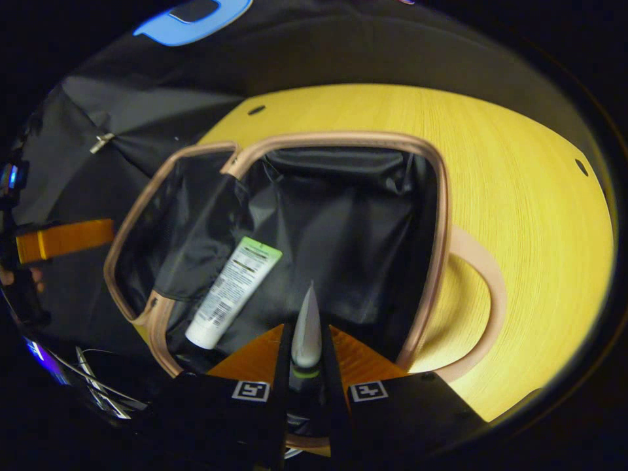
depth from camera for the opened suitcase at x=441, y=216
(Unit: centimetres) 12.2cm
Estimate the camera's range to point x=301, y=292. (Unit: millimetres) 193mm
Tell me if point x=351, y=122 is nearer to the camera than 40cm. yes
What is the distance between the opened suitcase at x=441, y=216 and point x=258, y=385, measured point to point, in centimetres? 14.8cm
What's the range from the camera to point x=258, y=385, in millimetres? 59mm
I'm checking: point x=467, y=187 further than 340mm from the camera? no
